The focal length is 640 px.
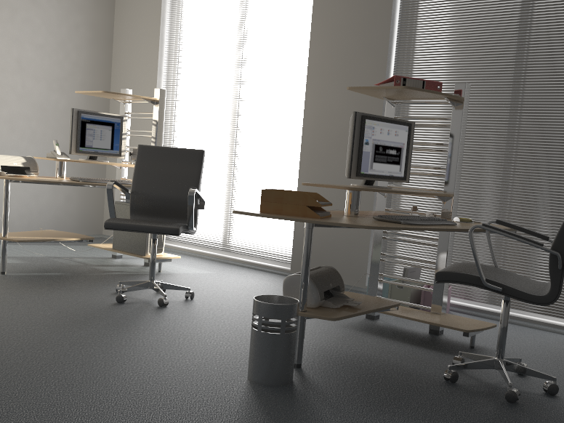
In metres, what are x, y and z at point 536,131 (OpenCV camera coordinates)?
(1.79, -0.57, 4.54)

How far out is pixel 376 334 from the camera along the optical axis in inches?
153

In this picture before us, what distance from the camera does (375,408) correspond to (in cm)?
263

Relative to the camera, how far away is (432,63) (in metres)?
5.04

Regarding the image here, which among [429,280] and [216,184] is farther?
[216,184]

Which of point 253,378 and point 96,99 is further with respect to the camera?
point 96,99

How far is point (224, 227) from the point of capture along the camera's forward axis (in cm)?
642

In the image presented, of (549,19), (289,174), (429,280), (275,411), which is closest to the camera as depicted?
(275,411)

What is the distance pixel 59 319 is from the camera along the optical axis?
3.67 metres

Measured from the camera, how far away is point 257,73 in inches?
249

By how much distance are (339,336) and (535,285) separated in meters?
1.20

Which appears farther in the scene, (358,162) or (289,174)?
(289,174)

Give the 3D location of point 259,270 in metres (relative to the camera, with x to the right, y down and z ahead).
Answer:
(-0.21, 0.55, 6.02)

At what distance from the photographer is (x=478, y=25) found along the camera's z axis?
4809mm

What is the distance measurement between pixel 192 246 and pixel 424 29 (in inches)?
127

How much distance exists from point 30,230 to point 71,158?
905mm

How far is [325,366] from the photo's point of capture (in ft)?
10.4

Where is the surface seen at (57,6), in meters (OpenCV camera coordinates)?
(-2.34, -2.14, 6.87)

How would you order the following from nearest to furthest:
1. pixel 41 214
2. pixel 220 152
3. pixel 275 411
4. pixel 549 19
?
1. pixel 275 411
2. pixel 549 19
3. pixel 220 152
4. pixel 41 214

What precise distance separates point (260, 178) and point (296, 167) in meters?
0.56

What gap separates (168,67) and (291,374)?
194 inches

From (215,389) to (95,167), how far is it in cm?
519

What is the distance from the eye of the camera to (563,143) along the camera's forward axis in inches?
174
